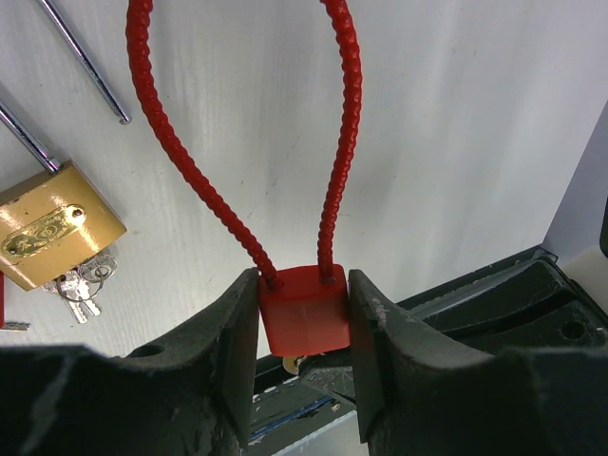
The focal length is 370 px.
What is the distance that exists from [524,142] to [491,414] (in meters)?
0.43

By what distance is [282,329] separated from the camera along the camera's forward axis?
5.36 inches

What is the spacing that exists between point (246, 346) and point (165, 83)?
0.478 ft

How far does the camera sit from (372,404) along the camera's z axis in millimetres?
86

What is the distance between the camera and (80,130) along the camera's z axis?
0.580ft

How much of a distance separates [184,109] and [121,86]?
0.03 meters

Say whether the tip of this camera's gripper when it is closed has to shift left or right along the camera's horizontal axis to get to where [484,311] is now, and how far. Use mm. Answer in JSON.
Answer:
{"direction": "right", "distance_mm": 83}

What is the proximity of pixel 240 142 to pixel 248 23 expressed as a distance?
2.55 inches

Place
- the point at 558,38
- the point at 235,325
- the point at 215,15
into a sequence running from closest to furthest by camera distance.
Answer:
the point at 235,325 → the point at 215,15 → the point at 558,38

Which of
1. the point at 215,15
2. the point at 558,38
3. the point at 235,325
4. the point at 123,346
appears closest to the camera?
the point at 235,325

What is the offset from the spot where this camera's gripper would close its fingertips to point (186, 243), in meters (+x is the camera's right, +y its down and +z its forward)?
(-0.076, -0.009, 0.088)

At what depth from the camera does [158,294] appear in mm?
243

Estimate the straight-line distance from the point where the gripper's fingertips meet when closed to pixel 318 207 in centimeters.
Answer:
13.7

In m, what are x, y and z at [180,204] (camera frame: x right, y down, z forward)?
(-0.077, -0.014, 0.222)

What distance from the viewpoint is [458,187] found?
36.7 centimetres

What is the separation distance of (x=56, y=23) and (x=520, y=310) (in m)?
0.23

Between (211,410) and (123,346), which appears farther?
(123,346)

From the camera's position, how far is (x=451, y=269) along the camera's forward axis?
0.44 m

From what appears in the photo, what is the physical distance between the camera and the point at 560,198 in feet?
1.67

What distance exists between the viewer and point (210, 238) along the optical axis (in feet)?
0.80

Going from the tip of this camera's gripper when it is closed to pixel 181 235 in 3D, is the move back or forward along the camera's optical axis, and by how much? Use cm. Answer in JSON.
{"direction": "forward", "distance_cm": 8.3}

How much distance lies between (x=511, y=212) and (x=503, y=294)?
327 mm

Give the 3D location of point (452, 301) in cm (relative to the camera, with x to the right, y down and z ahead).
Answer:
(17.8, 9.3, 46.1)

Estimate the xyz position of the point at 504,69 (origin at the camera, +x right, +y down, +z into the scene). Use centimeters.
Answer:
(17.0, -13.7, 32.0)

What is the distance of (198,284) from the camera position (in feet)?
0.84

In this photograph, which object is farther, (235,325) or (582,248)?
(582,248)

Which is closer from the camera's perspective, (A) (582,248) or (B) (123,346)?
(B) (123,346)
